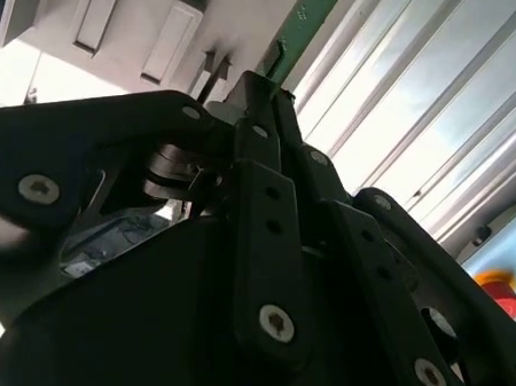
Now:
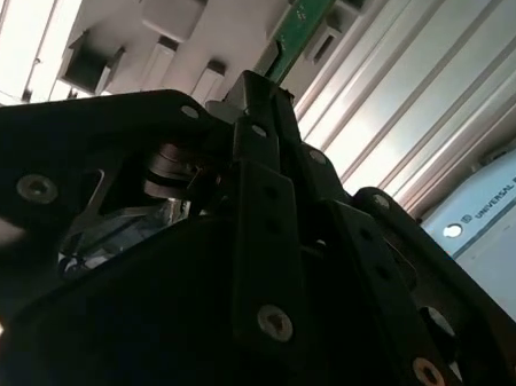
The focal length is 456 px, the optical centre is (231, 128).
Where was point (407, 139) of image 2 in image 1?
[475, 113]
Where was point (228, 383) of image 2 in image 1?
on the gripper
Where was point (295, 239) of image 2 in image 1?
on the gripper
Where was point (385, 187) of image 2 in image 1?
[438, 184]
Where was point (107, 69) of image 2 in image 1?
out of view
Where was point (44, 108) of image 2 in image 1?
on the gripper
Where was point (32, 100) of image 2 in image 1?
out of view
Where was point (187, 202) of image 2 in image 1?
on the gripper
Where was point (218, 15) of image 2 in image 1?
out of view
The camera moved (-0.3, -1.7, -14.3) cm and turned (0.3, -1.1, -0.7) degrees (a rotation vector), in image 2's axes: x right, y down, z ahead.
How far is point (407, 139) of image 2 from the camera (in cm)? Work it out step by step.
Match in image 1: (475, 113)
Lens distortion: small
Corrected for the turn = (475, 113) rotated by (-0.3, 1.1, 0.7) degrees = (486, 118)
Parallax in x = 486 − 407 = 79 px
Pixels from centre = 486 − 231 = 255 px
Depth = (focal length × move right − pixels from centre × move ahead) ÷ parallax = (456 × (-0.3) − 255 × (-14.3)) ÷ 79 = (-136.8 − (-3646.5)) ÷ 79 = 3509.7 ÷ 79 = 44.4 cm
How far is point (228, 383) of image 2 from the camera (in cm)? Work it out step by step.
Match in image 1: it moves with the camera, so can't triangulate
Estimated depth ≈ 6.2 cm
